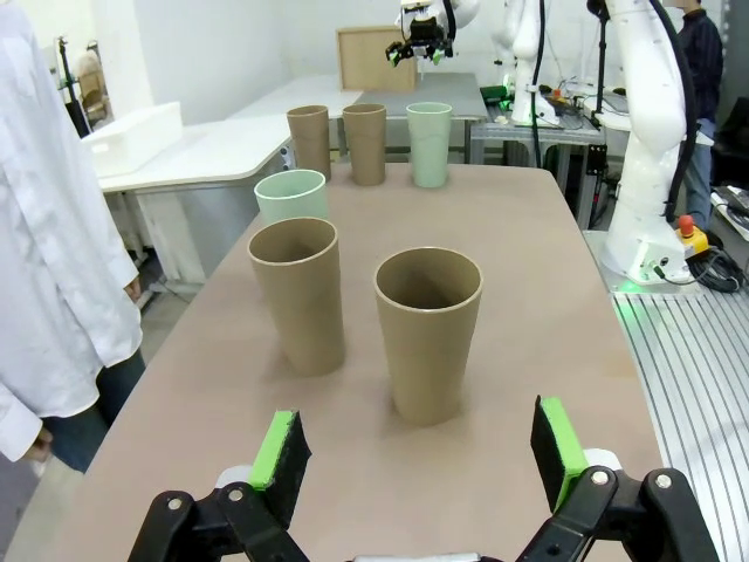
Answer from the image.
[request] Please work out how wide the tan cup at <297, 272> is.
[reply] around 7.2 cm
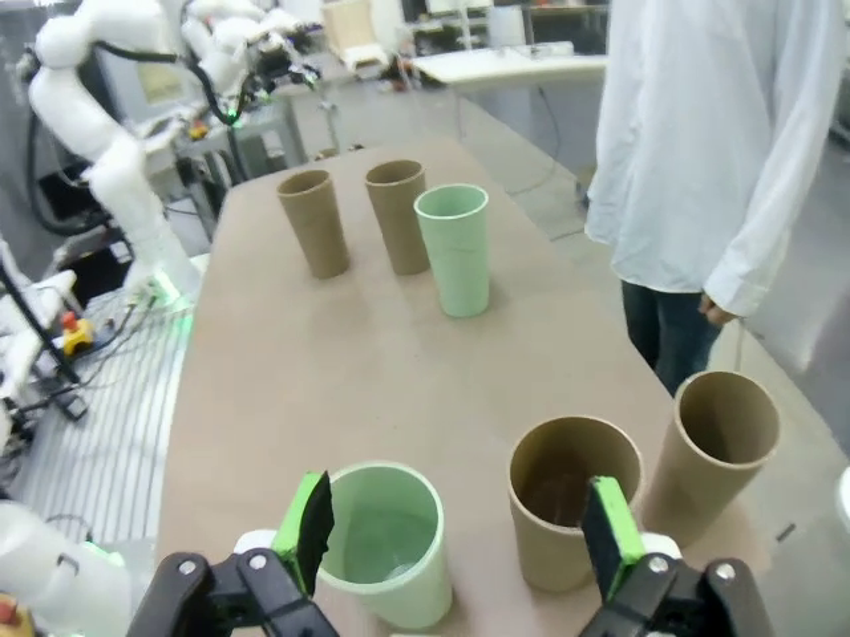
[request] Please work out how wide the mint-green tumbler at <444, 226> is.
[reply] around 7.5 cm
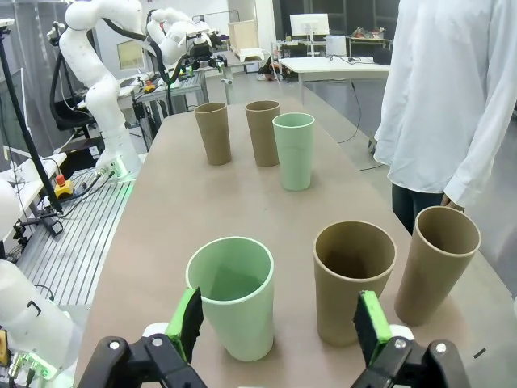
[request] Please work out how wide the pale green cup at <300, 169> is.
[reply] around 7.2 cm
